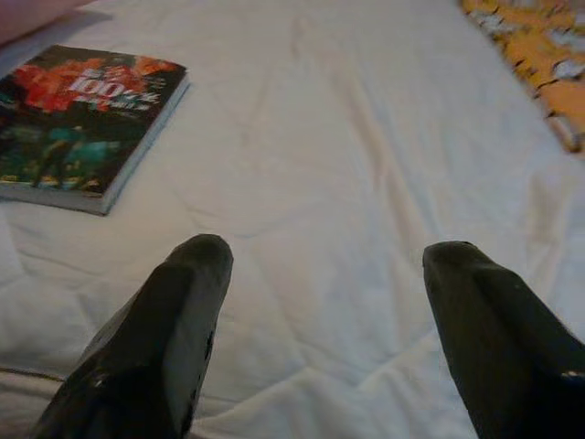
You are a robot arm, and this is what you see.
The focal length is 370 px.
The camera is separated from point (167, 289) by 0.068 metres.
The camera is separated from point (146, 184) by 0.300 metres.
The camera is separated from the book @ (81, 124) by 0.323 metres.
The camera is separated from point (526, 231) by 0.320 metres.
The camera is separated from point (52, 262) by 0.258 metres.
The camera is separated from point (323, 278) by 0.269 metres.
